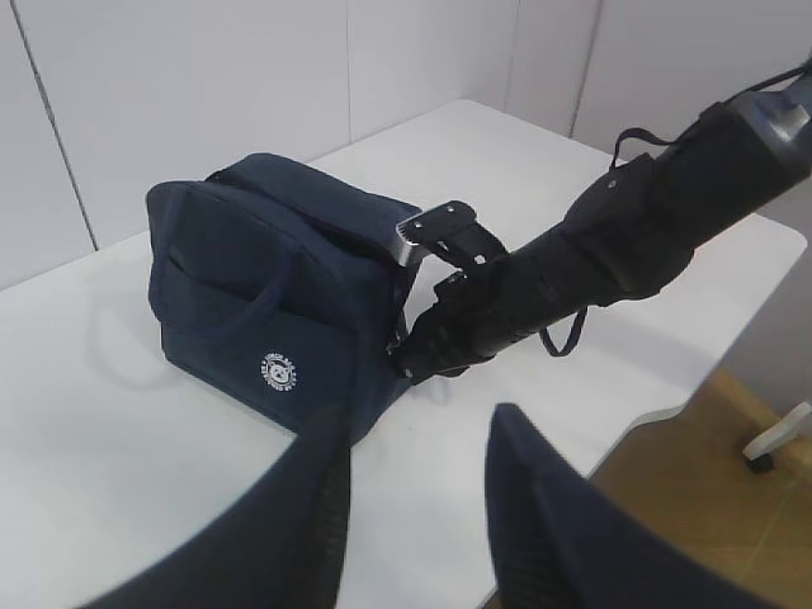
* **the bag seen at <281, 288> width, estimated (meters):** 0.205
